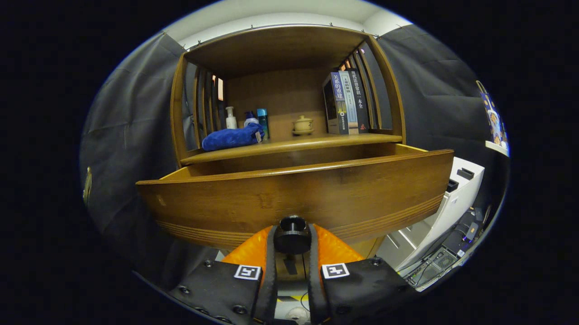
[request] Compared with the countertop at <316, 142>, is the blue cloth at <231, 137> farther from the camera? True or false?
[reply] True
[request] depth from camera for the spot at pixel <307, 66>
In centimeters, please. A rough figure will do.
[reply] It's roughly 55 centimeters from the lens.
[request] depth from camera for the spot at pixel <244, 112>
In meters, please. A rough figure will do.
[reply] 0.63 meters, roughly.
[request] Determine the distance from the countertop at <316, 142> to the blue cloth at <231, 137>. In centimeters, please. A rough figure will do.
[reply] Roughly 26 centimeters in a straight line.
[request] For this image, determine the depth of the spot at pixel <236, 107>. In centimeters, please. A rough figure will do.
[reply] It's about 62 centimeters away.
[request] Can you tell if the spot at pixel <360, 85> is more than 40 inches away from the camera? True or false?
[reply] False
